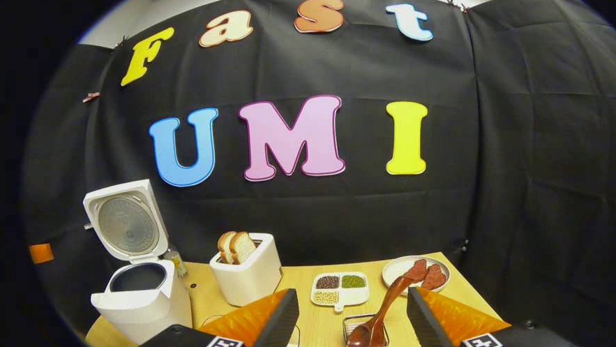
Q1. Out of the surface at column 225, row 278 and the surface at column 433, row 155, which is closer in?
A1. the surface at column 225, row 278

Q2. Depth to the surface at column 208, row 191, please.
A2. 78.6 centimeters

Q3. Can you estimate how far the surface at column 275, row 325 is from the surface at column 208, row 191?
A3. 78.3 centimeters

Q4. Find the depth of the surface at column 275, row 325.
A4. 8.9 centimeters

